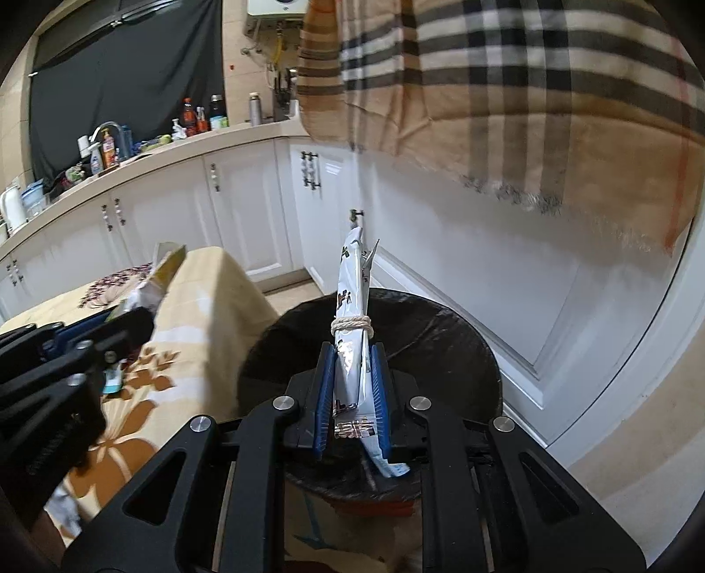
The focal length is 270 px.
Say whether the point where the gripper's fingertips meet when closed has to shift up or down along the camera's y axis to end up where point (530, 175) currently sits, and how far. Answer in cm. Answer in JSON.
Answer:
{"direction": "up", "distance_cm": 12.9}

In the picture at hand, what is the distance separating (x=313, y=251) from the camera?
1.086 meters

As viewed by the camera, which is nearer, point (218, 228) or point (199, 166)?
point (199, 166)

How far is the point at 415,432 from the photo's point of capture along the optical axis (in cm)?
7.0

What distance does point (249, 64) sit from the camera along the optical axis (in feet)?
3.557

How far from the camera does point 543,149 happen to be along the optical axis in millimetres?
162

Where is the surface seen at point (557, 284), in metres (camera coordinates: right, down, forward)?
(0.216, 0.001, 0.229)

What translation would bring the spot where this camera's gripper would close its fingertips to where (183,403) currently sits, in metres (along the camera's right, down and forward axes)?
(-0.118, 0.046, 0.018)

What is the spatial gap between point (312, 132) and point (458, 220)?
12.27 inches

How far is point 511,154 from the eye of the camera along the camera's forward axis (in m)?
0.190

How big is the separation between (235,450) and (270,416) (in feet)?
0.052

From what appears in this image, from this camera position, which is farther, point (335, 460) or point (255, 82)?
point (255, 82)

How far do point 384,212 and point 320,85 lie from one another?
28.6 cm

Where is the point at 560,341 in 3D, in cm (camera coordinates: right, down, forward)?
(23.5, 6.5, 23.8)

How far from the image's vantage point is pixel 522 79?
14.1 cm

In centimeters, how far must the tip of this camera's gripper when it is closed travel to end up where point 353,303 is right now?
2.7

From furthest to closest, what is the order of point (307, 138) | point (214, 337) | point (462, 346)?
point (307, 138)
point (462, 346)
point (214, 337)

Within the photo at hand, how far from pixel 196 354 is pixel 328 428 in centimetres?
15.8

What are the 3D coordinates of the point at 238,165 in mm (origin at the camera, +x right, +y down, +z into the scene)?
(-458, -468, 934)

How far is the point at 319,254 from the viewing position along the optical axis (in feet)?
3.290

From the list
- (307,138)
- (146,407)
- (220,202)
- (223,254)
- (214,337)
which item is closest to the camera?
(146,407)

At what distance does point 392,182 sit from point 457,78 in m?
0.261

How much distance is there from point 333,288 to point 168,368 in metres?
0.810

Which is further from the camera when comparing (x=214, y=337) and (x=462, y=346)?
(x=462, y=346)

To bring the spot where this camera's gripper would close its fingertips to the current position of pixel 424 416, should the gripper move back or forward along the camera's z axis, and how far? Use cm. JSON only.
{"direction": "back", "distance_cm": 5.7}

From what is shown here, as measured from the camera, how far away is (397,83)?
0.849 feet

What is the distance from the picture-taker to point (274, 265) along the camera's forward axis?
4.107ft
